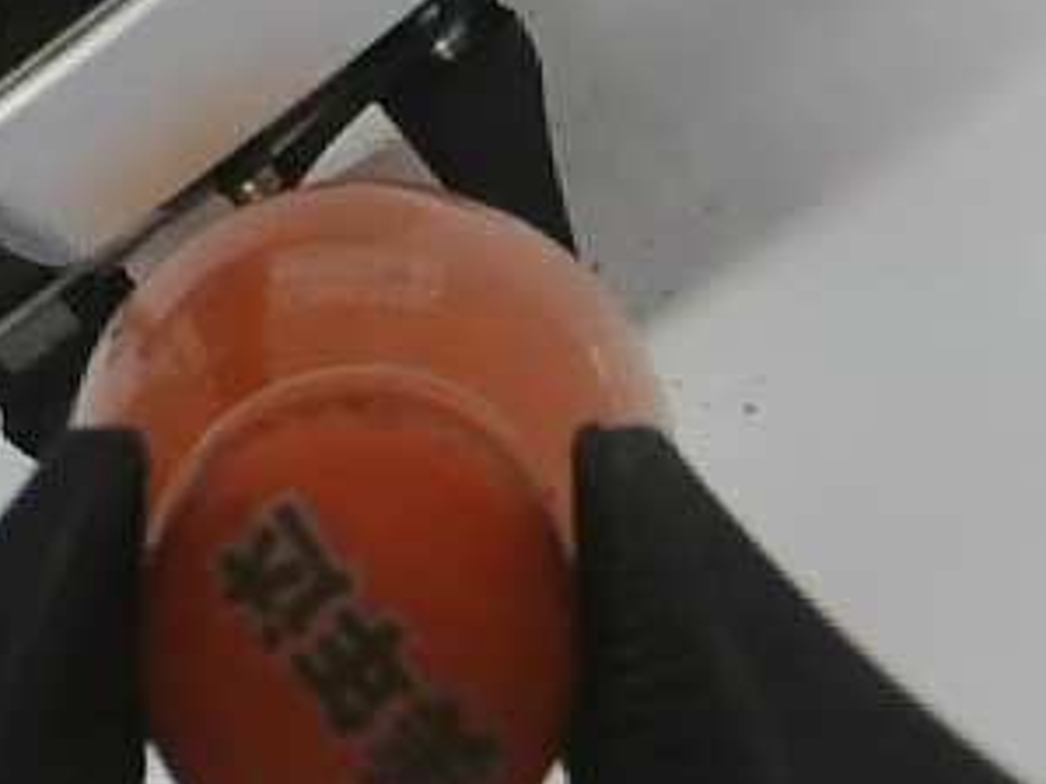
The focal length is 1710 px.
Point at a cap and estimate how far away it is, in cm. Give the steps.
Position in the image: (365, 687)
Opposite edges: (148, 623), (571, 623)
Apparent size = 571 − 148 = 423 px
True size ≈ 2.6 cm
Depth = focal length × true size / apparent size = 1710 × 2.6 / 423 = 10.5 cm
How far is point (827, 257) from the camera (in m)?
0.340
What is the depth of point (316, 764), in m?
0.105
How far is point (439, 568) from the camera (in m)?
0.104
